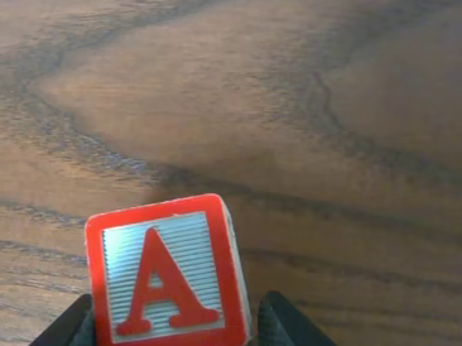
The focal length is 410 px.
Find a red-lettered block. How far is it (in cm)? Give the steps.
Location: (169, 291)
Edge pixels: (92, 290), (240, 268)
Span in the image = sqrt((240 - 92)^2 + (290 - 268)^2) = 150 px
True span: about 3.1 cm
Depth = focal length * true span / span in the image = 410 * 3.1 / 150 = 8.5 cm
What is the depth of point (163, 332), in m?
0.081
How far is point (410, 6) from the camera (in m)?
0.116
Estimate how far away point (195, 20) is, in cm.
12.8
